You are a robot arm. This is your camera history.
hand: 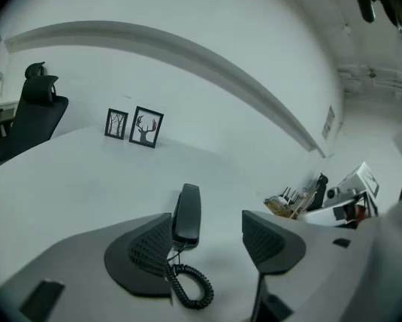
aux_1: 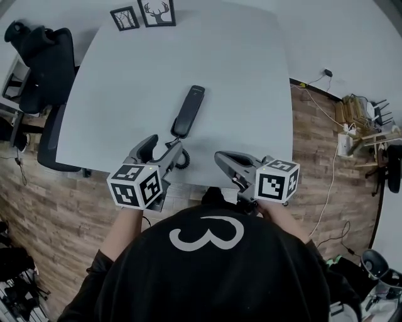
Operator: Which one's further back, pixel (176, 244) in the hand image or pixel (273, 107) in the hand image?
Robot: pixel (273, 107) in the hand image
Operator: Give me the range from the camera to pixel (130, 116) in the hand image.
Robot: 74.3 cm
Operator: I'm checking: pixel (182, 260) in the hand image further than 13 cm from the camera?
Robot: yes
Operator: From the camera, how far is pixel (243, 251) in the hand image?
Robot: 22.0 cm
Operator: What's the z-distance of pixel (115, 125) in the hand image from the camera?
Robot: 51.3 cm
